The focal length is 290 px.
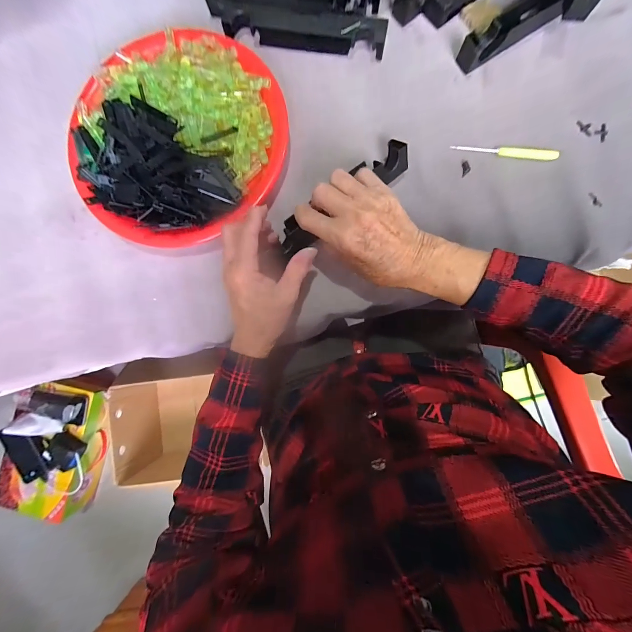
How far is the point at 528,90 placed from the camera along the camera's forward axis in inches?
13.22

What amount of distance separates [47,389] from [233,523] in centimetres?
82.9

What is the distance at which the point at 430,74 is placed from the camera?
1.134 ft

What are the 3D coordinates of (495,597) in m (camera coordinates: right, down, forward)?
(0.090, 0.142, 0.144)

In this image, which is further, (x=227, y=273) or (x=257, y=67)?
(x=257, y=67)

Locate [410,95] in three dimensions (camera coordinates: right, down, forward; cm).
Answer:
(11.4, -26.7, 34.7)

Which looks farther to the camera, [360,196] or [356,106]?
[356,106]

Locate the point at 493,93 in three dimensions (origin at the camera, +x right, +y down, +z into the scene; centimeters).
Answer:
(21.1, -26.4, 34.1)

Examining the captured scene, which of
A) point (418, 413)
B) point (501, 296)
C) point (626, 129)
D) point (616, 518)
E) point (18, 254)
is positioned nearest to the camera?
point (616, 518)

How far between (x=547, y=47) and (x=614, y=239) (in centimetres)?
24.1

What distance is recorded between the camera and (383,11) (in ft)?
1.177

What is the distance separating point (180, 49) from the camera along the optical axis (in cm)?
33.7

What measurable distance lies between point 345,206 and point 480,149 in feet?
0.695

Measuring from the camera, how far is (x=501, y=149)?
33.2 centimetres

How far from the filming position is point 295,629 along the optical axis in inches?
6.23

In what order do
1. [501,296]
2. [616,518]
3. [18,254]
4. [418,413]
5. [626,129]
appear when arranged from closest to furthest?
1. [616,518]
2. [501,296]
3. [418,413]
4. [626,129]
5. [18,254]

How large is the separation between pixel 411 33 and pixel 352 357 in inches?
16.47

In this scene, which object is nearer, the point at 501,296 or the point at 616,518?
the point at 616,518

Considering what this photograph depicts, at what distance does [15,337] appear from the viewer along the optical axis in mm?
369

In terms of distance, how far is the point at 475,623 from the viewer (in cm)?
13.6

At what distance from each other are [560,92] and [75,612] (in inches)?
79.80

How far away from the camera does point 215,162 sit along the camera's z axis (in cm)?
32.9
